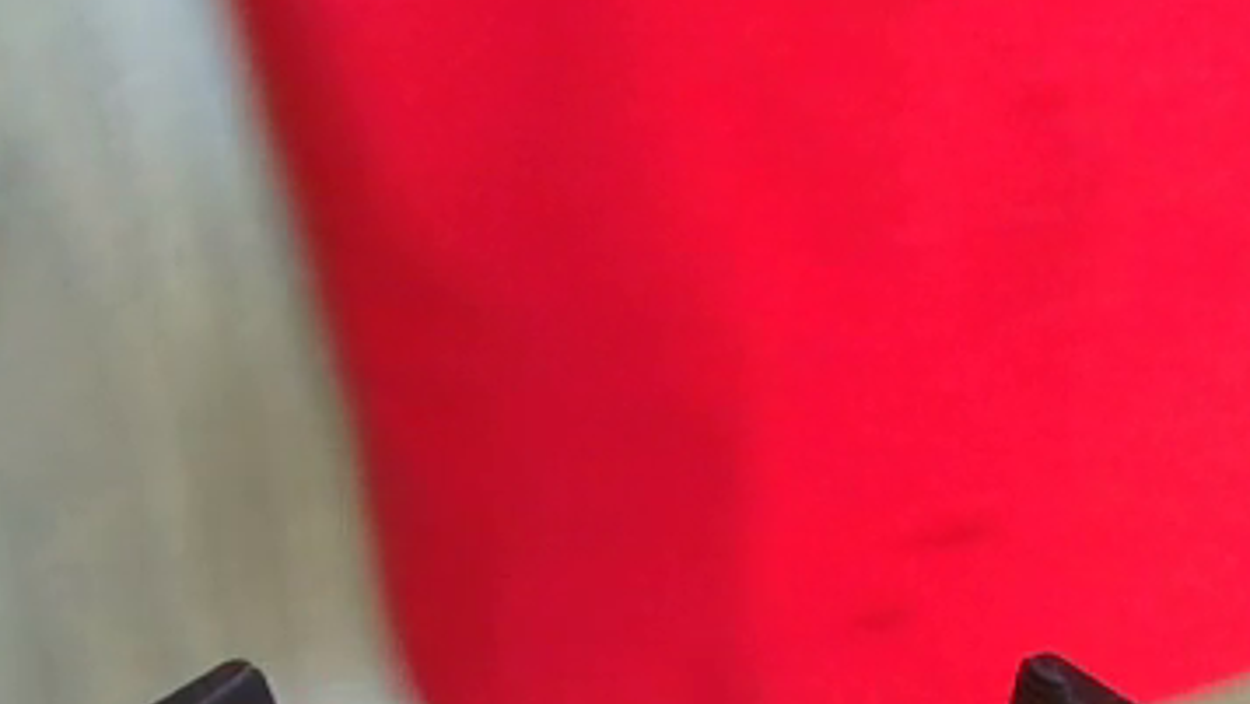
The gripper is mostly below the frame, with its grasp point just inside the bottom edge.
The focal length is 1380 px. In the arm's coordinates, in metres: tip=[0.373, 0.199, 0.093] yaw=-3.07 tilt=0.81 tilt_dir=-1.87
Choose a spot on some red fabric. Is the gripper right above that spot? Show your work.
Red fabric: at (964, 162)
Where the gripper would land: (483, 579)
Error right in the image ≈ 0.083 m
Error up in the image ≈ 0.067 m
Image right, in the arm's axes = (cos(yaw), sin(yaw)) = (cos(-3.07), sin(-3.07)) = (-0.997, -0.072)
Image up, in the arm's axes = (-sin(yaw), cos(yaw)) = (0.072, -0.997)
Move = error right × image right + error up × image up = 0.083 × (-0.997, -0.072) + 0.067 × (0.072, -0.997) = (-0.078, -0.073) m
New position = tip + move = (0.373, 0.199) + (-0.078, -0.073) = (0.295, 0.126) m
Distance to move = √((-0.078)² + (-0.073)²) = 0.107 m
Lined up (within 0.02 m)? 0.107 ≥ 0.02, so no
